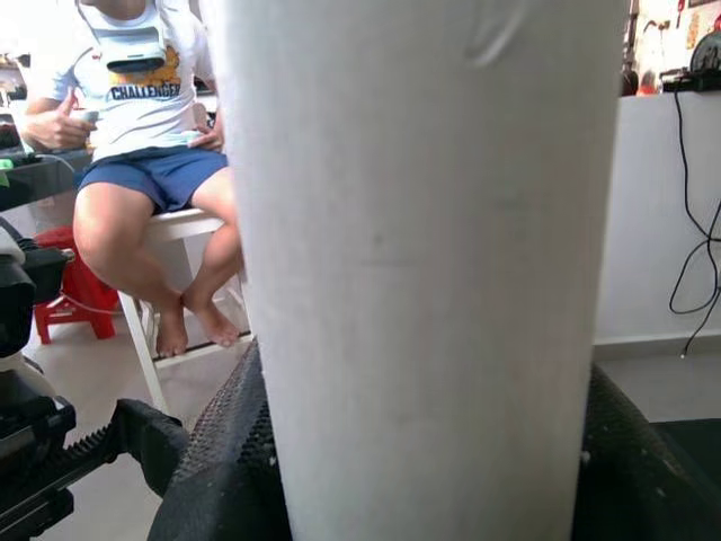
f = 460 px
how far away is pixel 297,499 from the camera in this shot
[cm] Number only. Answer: 6
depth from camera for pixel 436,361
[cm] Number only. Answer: 6
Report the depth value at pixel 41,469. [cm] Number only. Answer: 18
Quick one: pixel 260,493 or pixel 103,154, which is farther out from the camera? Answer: pixel 103,154
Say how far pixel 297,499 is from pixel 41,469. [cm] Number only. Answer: 17
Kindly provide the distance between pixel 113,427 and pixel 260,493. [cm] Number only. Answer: 17
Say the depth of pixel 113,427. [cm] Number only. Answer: 20
